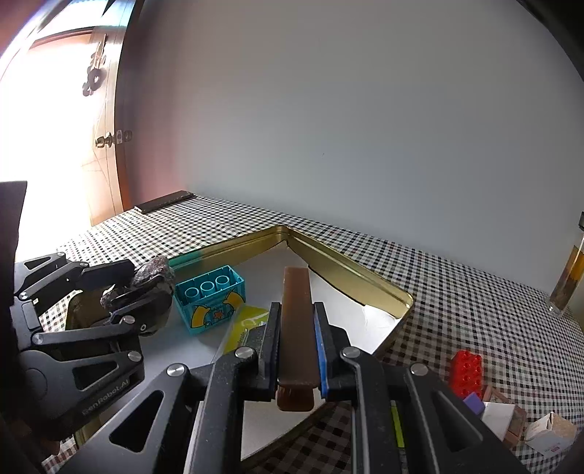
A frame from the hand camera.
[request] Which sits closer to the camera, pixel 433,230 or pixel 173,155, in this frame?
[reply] pixel 433,230
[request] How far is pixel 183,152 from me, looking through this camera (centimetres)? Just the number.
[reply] 57.2
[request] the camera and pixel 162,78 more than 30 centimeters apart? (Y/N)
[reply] Y
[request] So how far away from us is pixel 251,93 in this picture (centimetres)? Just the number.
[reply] 40.6
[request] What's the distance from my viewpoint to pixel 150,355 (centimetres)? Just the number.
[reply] 15.7
